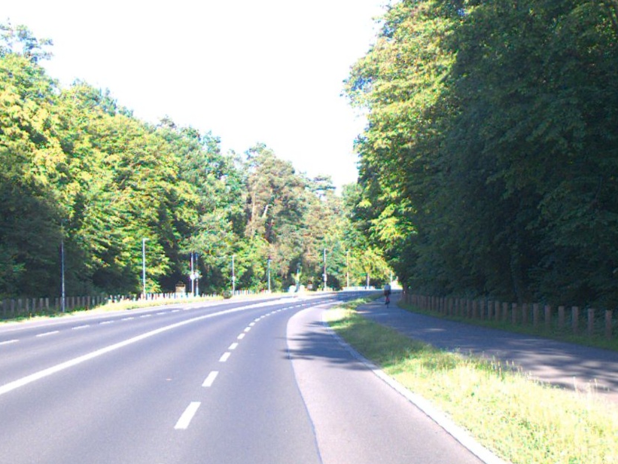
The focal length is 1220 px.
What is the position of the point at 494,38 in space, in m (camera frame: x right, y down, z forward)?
(5.55, -5.52, 36.86)

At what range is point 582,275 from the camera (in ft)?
125

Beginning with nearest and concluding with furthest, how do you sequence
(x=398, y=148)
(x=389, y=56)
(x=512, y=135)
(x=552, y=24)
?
(x=512, y=135) → (x=552, y=24) → (x=389, y=56) → (x=398, y=148)

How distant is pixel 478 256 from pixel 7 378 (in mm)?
32452

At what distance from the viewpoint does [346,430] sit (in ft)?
42.2

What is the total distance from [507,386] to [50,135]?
194 ft

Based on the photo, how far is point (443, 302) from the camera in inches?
2322

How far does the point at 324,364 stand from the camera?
23.3 metres

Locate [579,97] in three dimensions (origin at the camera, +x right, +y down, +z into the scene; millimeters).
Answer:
(7291, -3437, 33061)

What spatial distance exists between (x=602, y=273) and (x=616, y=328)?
3.06 metres

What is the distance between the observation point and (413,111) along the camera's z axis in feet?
172

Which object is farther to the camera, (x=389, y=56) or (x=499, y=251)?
(x=389, y=56)

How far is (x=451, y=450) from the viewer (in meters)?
11.6

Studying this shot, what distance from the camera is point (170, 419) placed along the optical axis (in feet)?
44.7

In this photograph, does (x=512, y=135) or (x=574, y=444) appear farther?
(x=512, y=135)

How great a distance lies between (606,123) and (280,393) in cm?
2439

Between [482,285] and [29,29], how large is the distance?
122 feet

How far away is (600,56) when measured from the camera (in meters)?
36.1

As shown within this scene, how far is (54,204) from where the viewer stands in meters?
70.1

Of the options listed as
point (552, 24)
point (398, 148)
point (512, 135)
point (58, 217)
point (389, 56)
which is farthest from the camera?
point (58, 217)

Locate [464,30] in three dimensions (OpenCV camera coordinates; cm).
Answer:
(447, -553, 3541)

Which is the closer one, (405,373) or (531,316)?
(405,373)

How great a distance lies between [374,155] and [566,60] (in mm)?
23380
